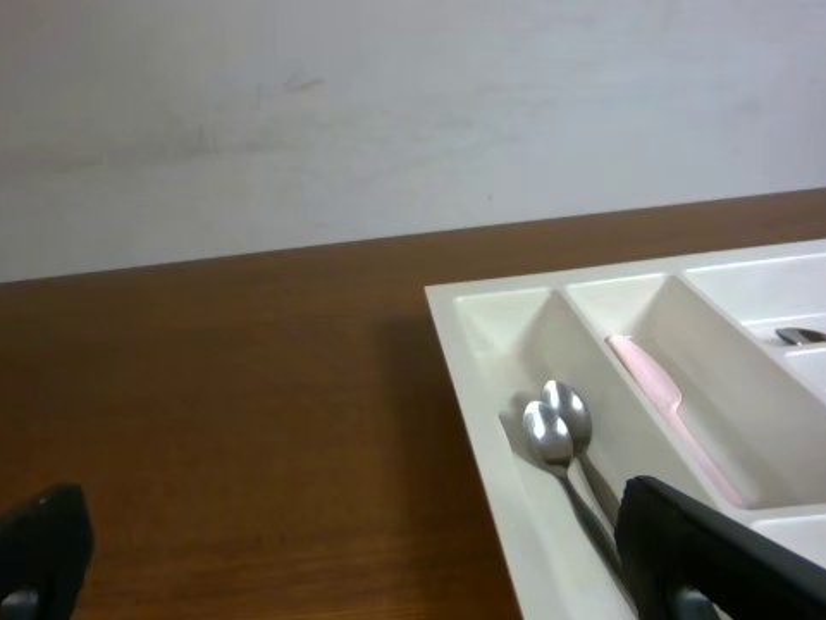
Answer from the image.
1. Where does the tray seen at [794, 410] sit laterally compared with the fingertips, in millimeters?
221 millimeters right
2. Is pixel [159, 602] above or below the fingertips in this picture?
below
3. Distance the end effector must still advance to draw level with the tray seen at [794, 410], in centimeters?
around 15.9 centimeters
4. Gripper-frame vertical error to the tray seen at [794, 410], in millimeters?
96 millimeters down
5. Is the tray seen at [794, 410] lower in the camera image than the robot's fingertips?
no
